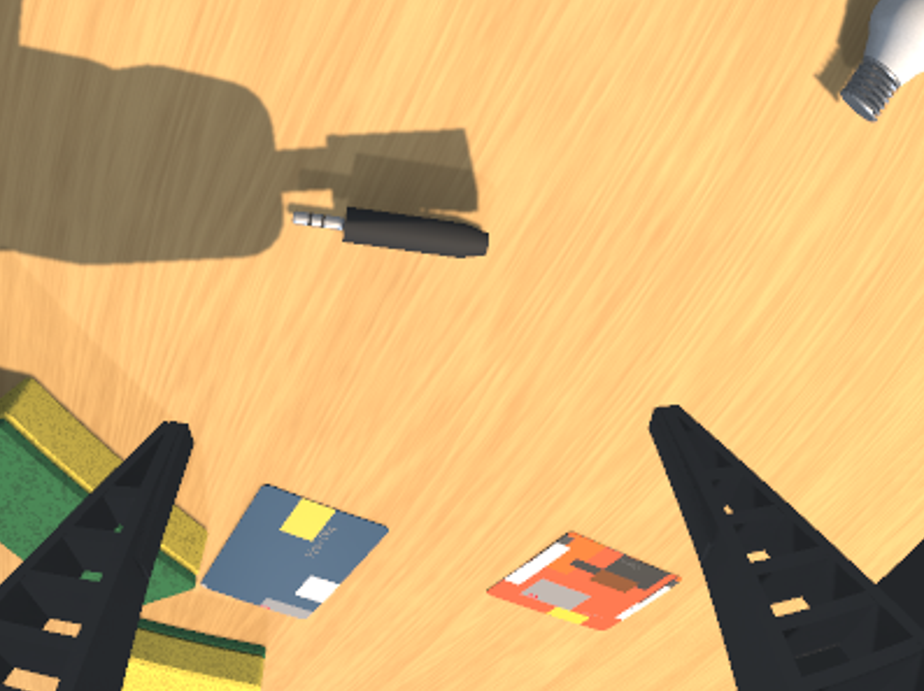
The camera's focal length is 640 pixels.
finger alignment to the plug (cm) ... left 0.3, up 0.6
finger alignment to the card located at [585, 582] (cm) ... right 8.2, down 17.4
finger alignment to the card located at [289, 552] (cm) ... left 4.9, down 14.4
